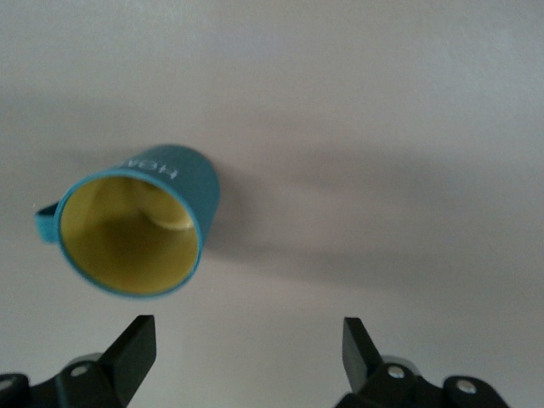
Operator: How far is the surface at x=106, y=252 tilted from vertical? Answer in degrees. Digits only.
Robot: 12
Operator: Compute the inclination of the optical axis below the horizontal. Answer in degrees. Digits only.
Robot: 70
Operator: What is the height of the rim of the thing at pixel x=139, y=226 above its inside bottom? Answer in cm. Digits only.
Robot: 8.5
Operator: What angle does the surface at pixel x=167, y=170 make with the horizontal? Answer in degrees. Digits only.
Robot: 85
